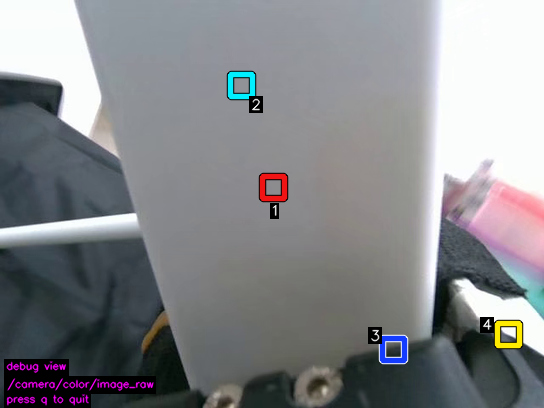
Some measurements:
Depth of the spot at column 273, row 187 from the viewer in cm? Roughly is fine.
6
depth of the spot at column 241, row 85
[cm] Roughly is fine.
5
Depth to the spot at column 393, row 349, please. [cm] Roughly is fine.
5
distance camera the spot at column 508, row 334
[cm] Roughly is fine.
7
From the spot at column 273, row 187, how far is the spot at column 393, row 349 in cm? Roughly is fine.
3
